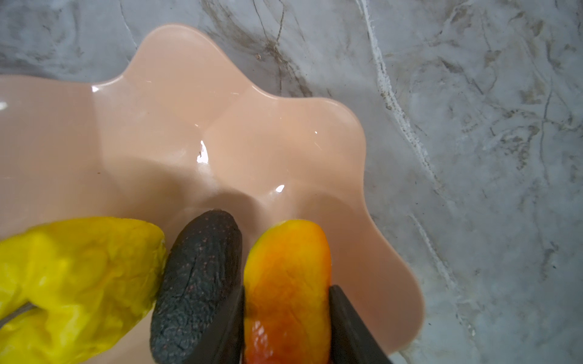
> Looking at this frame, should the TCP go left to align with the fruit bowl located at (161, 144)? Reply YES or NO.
YES
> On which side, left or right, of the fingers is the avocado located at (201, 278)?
left
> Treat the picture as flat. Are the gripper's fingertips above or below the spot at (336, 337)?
above
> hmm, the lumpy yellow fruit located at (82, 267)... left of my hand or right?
left
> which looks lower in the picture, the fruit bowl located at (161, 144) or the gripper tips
the gripper tips
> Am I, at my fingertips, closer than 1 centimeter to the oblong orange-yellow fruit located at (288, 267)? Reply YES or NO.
NO
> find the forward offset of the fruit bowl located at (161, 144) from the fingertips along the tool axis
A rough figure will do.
3 inches
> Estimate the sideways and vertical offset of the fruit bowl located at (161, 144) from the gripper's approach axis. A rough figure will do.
3 inches to the left; 2 inches up
